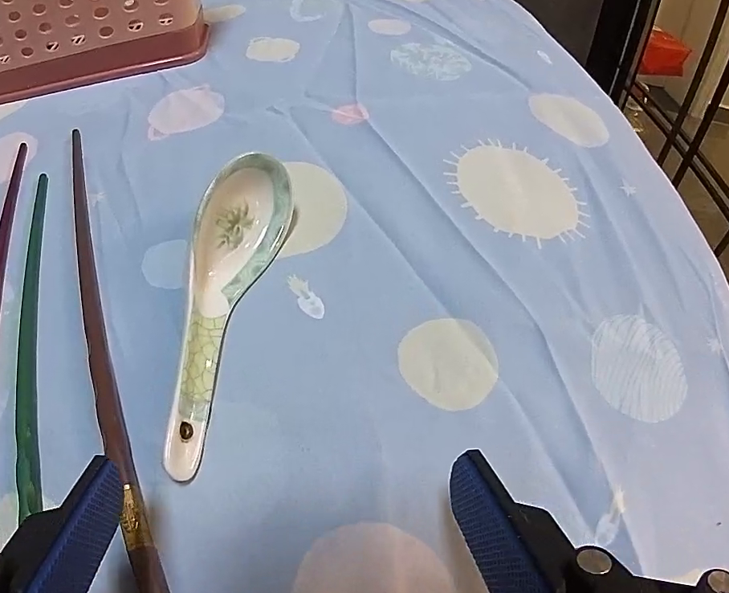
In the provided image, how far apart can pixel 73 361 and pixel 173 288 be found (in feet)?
0.15

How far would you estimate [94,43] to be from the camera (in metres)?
0.25

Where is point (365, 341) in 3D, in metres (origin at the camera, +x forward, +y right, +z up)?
(0.166, 0.000, -0.015)

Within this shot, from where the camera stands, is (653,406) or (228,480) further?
(653,406)

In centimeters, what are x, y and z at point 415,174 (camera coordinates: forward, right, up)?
(21.9, 2.4, 5.4)

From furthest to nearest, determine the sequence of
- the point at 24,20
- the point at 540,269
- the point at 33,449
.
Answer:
the point at 24,20 → the point at 540,269 → the point at 33,449

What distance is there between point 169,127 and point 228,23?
0.452 ft

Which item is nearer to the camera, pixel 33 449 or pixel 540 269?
pixel 33 449

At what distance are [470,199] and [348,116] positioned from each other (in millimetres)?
78

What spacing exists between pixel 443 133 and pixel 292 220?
0.10 m

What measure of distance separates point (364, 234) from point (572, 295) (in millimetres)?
87

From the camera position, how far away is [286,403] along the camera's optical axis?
150 mm

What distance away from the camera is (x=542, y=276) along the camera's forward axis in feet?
0.62

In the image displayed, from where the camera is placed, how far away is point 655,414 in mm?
158

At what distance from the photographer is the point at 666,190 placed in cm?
24.1

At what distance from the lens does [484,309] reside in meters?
0.18

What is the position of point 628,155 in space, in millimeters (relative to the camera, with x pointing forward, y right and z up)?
(253, 155, 83)

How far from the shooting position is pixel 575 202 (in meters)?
0.22

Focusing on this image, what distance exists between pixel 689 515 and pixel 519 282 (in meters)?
0.11

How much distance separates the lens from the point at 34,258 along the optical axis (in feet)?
0.58

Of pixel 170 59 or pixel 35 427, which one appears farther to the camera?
pixel 170 59

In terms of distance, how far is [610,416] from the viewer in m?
0.16

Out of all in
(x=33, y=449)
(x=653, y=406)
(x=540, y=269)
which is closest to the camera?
(x=33, y=449)
